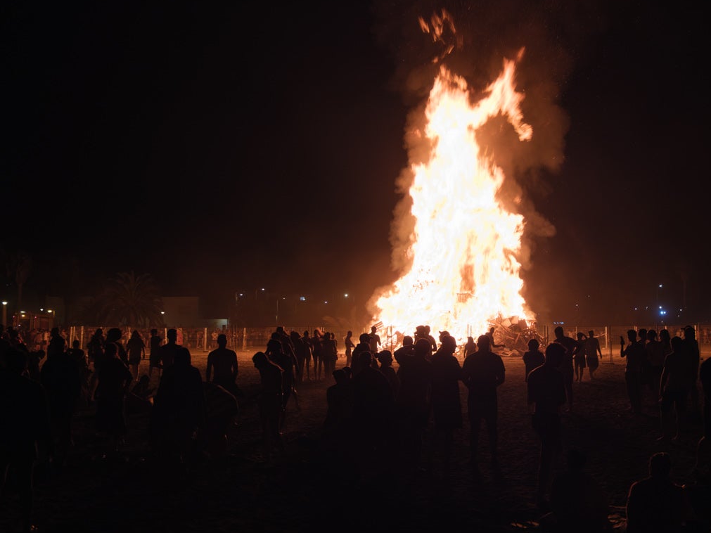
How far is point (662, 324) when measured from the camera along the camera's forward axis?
62.7 m

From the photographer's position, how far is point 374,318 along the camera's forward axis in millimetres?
46585

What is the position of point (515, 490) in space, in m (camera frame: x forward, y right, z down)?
(9.77, 1.83, 2.58)

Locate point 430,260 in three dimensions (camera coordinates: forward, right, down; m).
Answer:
(41.83, 3.66, -0.29)

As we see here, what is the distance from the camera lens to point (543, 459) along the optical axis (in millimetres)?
9230

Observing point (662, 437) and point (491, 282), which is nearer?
point (662, 437)

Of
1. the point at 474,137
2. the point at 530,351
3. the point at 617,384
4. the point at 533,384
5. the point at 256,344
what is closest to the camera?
the point at 533,384

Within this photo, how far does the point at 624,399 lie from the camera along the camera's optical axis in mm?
19405

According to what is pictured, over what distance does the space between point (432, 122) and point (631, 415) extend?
2740 cm

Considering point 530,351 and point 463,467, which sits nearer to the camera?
point 463,467

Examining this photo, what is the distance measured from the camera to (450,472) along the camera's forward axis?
428 inches

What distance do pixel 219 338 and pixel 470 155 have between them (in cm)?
3087

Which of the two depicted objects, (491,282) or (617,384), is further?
(491,282)

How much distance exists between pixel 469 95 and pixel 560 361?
33.0 meters

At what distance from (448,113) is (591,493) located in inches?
1400

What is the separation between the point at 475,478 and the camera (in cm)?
1045

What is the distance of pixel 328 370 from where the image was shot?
26.9m

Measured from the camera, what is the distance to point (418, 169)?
1652 inches

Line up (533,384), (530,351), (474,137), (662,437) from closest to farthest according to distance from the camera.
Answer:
(533,384) → (662,437) → (530,351) → (474,137)

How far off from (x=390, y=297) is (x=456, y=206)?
18.8 ft

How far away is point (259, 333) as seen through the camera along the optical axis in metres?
51.7

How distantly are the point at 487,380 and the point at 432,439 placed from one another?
331 cm

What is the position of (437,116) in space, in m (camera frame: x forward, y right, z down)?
(41.69, 3.99, -7.32)
